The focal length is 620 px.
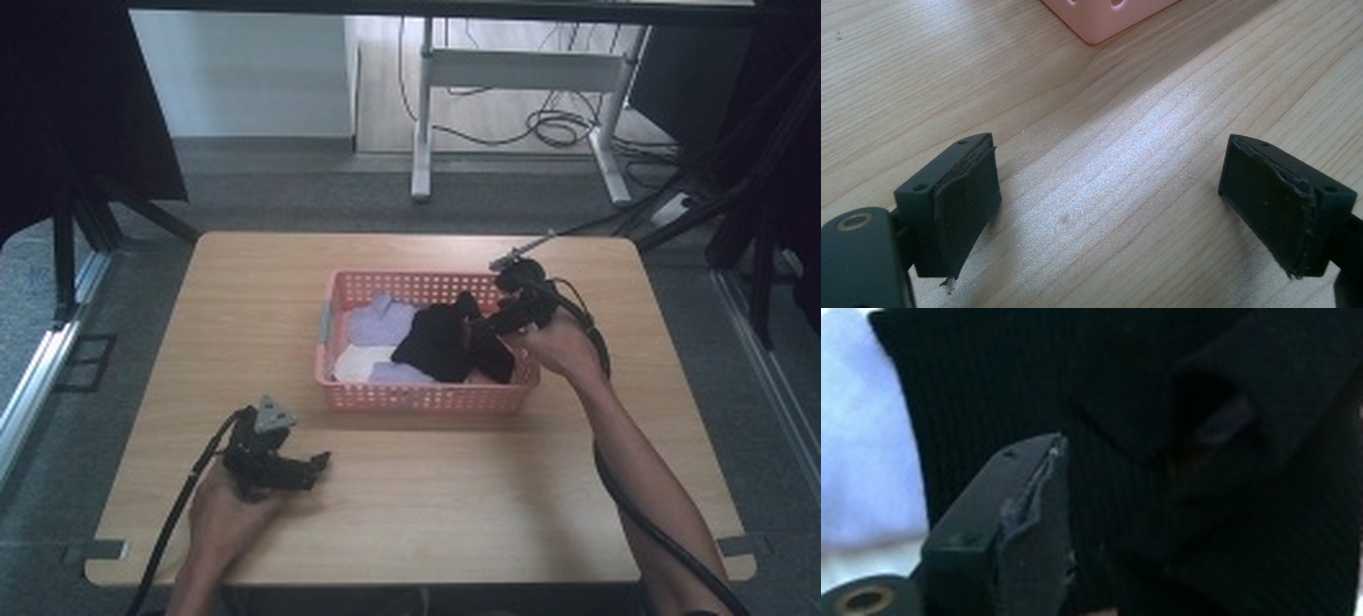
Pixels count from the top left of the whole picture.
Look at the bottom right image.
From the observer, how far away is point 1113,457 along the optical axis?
0.184 meters

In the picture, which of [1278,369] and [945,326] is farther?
[945,326]

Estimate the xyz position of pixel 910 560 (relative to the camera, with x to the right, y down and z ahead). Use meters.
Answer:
(-0.054, 0.030, 0.201)

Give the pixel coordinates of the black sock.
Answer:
(1221, 471)

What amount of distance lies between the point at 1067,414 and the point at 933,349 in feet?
0.161

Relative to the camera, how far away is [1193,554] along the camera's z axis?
0.551ft

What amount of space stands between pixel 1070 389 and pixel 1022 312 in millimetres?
32

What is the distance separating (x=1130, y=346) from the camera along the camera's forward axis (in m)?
0.186

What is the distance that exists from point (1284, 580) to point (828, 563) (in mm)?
135

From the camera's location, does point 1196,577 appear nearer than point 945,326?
Yes

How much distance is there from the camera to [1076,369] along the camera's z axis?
188 mm

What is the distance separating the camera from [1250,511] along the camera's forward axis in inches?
6.63

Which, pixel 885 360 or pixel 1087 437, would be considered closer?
pixel 1087 437

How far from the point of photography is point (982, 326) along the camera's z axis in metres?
0.201

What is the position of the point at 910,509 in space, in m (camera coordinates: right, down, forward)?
(-0.053, 0.014, 0.198)

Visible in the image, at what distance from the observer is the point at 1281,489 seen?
0.169 meters

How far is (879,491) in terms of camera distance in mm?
198

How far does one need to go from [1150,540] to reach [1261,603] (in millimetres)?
34
